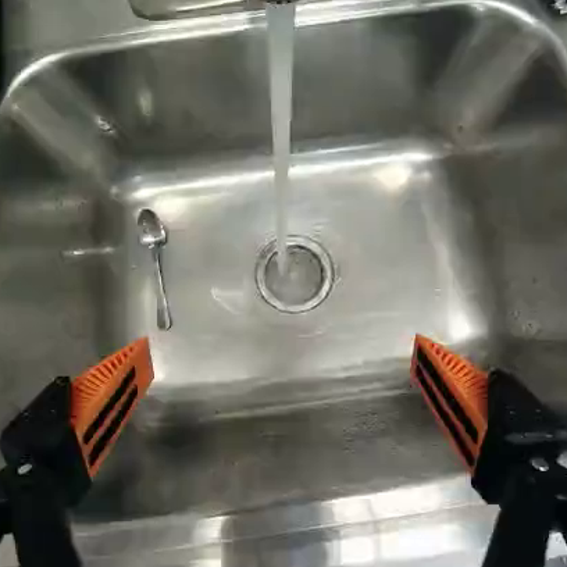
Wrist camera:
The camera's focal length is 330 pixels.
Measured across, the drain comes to 4 inches.
